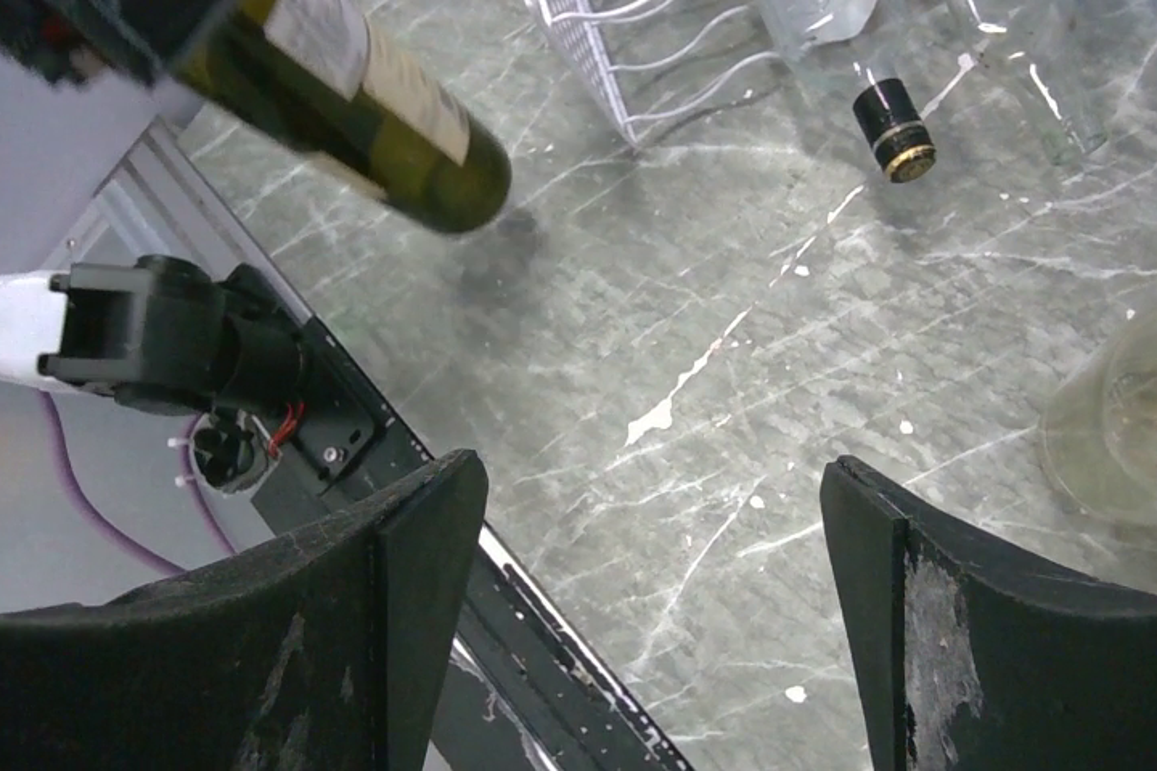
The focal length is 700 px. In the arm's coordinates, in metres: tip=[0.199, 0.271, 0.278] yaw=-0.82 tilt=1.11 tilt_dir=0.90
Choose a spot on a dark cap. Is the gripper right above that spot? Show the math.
Dark cap: pixel (886, 113)
Going straight down, the gripper lands at: (804, 512)
Offset right in the picture: about 0.059 m
Offset up in the picture: about 0.204 m
Picture right, in the arm's axes = (cos(yaw), sin(yaw)) = (cos(-0.82), sin(-0.82)) = (0.682, -0.731)
Picture up, in the arm's axes = (-sin(yaw), cos(yaw)) = (0.731, 0.682)
Move = offset right * picture right + offset up * picture up = 0.059 * (0.682, -0.731) + 0.204 * (0.731, 0.682) = (0.189, 0.096) m
New position = tip + move = (0.199, 0.271) + (0.189, 0.096) = (0.388, 0.367) m
Length of the move = sqrt(0.189^2 + 0.096^2) = 0.212 m
Lined up (within 0.02 m)? 0.212 >= 0.02, so no
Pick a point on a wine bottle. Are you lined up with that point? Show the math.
Wine bottle: pixel (299, 65)
Going straight down, the gripper lands at: (804, 512)
Offset right in the picture: about -0.160 m
Offset up in the picture: about 0.163 m
Picture right, in the arm's axes = (cos(yaw), sin(yaw)) = (cos(-0.82), sin(-0.82)) = (0.682, -0.731)
Picture up, in the arm's axes = (-sin(yaw), cos(yaw)) = (0.731, 0.682)
Move = offset right * picture right + offset up * picture up = -0.160 * (0.682, -0.731) + 0.163 * (0.731, 0.682) = (0.010, 0.228) m
New position = tip + move = (0.199, 0.271) + (0.010, 0.228) = (0.209, 0.499) m
Length of the move = sqrt(0.010^2 + 0.228^2) = 0.228 m
Lined up (within 0.02 m)? 0.228 >= 0.02, so no
